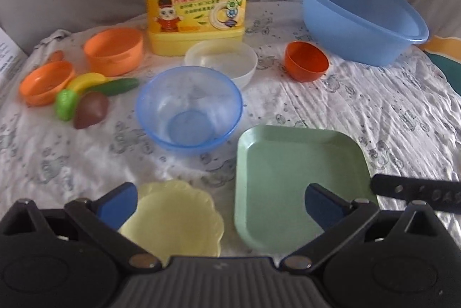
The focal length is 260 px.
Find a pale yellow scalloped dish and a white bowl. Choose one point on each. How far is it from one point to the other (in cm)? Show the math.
Pale yellow scalloped dish: pixel (175, 220), depth ≈ 21.1 cm
White bowl: pixel (223, 62), depth ≈ 37.9 cm
Difference across the image ≈ 17.5 cm
Depth difference = 37.9 - 21.1 = 16.8 cm
Total distance = sqrt(difference across the image^2 + depth difference^2) = sqrt(17.5^2 + 16.8^2) = 24.3 cm
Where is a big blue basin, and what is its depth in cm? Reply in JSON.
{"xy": [359, 10], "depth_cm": 49.6}
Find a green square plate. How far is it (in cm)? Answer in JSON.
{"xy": [299, 181], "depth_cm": 24.8}
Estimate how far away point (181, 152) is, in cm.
25.5
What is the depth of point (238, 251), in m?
0.198
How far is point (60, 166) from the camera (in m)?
0.246
